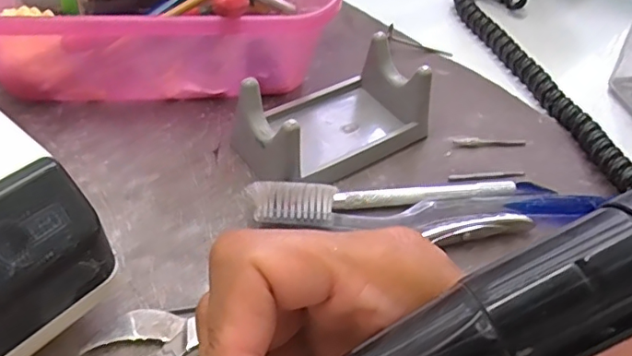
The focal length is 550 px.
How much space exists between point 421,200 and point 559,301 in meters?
0.151

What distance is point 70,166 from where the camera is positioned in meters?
0.266

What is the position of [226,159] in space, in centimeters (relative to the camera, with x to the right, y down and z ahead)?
(-4.6, -1.0, 28.1)

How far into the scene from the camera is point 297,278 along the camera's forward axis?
12.8 cm

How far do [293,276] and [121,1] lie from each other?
0.258 m

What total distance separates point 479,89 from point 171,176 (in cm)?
19.2

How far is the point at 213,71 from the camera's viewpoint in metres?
0.306

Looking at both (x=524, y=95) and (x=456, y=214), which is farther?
(x=524, y=95)

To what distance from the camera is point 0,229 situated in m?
0.166

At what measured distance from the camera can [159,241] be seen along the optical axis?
0.242 m

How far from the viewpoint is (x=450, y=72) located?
0.349 metres

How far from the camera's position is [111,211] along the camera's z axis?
0.820 ft

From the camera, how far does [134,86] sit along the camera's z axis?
0.302 meters

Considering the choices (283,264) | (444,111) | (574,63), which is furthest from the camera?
(574,63)

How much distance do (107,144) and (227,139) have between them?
60 millimetres

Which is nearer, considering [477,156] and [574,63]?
[477,156]

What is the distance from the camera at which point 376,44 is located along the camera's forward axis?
0.977ft

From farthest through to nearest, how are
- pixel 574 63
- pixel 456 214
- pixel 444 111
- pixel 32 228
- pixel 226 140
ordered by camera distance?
pixel 574 63 → pixel 444 111 → pixel 226 140 → pixel 456 214 → pixel 32 228

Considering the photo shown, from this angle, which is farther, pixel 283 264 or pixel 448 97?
pixel 448 97

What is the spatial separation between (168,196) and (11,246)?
0.314ft

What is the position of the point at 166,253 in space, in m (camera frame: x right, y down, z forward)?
(-0.065, 0.033, 0.238)

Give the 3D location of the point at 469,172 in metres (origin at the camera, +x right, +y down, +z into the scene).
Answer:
(0.081, -0.003, 0.289)

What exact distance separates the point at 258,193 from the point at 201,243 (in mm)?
33
